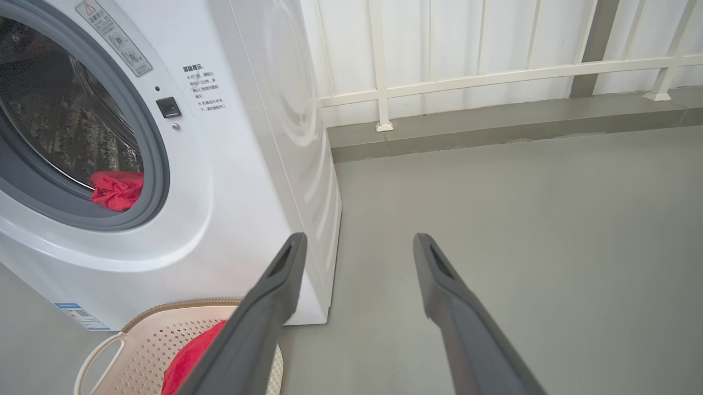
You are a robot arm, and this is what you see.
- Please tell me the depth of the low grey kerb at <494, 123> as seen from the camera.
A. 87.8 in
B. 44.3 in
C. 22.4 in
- B
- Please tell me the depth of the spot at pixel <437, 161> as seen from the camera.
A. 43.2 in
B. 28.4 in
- A
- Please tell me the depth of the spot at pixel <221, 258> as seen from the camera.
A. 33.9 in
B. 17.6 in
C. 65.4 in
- B
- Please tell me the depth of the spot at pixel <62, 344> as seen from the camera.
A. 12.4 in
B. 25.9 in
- B
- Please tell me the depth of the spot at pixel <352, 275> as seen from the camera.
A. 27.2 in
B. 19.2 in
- A
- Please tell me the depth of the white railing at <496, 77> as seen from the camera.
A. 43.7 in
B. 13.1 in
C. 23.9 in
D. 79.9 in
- A
